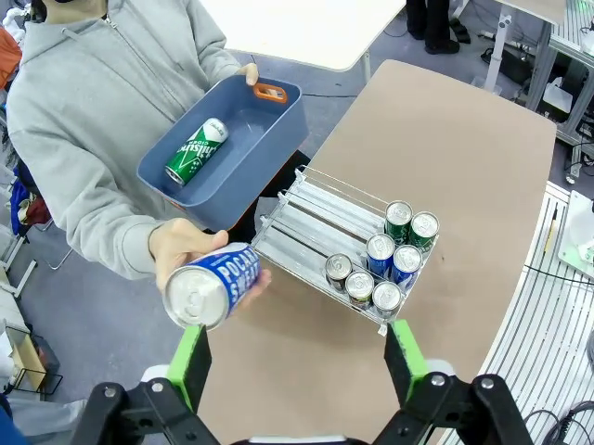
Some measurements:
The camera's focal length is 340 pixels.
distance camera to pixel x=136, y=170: 0.568 meters
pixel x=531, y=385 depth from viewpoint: 0.623 meters
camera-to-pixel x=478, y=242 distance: 0.683 meters
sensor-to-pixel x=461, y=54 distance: 2.128 meters
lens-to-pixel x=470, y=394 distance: 0.089 meters
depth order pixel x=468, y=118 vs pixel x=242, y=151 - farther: pixel x=468, y=118
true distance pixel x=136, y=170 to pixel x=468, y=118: 0.840 meters
